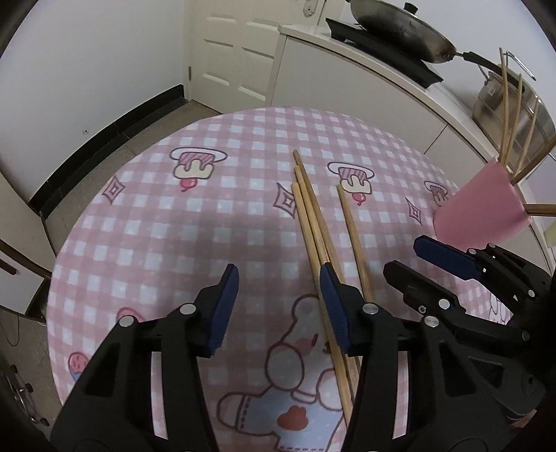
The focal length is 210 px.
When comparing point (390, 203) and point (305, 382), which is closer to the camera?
point (305, 382)

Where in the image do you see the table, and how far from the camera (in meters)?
(146, 209), 0.146 meters

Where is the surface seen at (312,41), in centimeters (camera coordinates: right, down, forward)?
(6.7, -35.3, 33.0)

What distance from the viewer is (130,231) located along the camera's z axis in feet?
0.438

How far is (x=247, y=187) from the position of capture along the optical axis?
17.5 cm

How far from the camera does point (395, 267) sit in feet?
0.376

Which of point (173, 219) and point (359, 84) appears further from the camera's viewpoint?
point (359, 84)

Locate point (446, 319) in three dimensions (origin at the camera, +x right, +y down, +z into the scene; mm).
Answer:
(77, 49, 68)

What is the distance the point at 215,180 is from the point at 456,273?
0.201 metres

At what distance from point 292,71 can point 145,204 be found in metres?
0.429

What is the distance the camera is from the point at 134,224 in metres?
0.137

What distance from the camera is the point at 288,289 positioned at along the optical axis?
13.9 centimetres

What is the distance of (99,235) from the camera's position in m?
0.124

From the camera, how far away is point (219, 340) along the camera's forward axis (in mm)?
74

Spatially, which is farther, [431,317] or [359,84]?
[359,84]

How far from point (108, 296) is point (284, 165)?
0.601 feet

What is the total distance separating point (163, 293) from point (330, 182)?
167mm

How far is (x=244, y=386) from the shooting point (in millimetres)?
99
